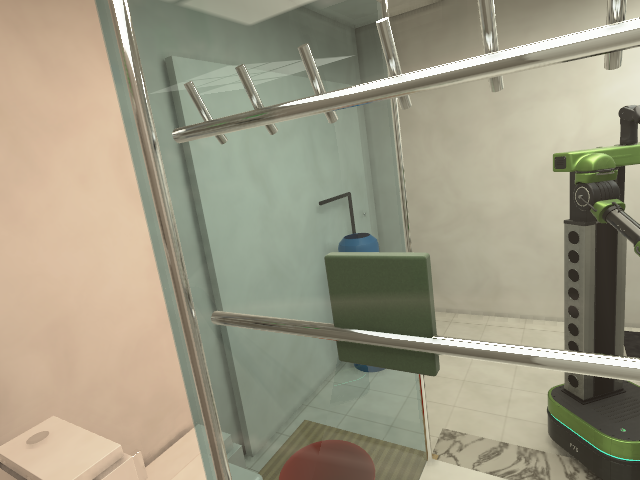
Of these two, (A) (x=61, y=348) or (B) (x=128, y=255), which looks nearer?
(A) (x=61, y=348)

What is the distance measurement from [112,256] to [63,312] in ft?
0.922

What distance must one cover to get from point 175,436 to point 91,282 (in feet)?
2.859

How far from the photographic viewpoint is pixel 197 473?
1.617 m

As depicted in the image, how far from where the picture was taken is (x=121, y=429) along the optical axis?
170.3 cm

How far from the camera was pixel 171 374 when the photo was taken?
6.299 feet

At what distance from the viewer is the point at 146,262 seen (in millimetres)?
1814

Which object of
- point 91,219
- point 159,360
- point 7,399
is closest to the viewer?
point 7,399

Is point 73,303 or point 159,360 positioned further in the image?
point 159,360

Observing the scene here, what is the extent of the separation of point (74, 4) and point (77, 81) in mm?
297

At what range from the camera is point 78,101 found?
5.153 ft

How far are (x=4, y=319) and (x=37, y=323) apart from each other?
104 millimetres

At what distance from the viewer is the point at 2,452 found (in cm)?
111.2

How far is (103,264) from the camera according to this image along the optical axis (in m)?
1.647

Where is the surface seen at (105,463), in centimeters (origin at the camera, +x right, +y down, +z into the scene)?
(-55.3, 57.6, 103.5)

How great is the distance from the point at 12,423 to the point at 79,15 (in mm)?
1526

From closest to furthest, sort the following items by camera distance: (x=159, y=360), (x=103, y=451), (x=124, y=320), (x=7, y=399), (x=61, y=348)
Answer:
(x=103, y=451)
(x=7, y=399)
(x=61, y=348)
(x=124, y=320)
(x=159, y=360)

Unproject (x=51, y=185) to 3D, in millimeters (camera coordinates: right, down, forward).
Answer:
(-992, -201, 1485)

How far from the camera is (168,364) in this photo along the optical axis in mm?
1906

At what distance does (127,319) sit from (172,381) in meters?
0.405

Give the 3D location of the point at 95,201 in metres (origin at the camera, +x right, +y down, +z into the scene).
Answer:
(-0.906, -0.155, 1.622)

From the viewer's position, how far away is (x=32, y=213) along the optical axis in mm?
1431
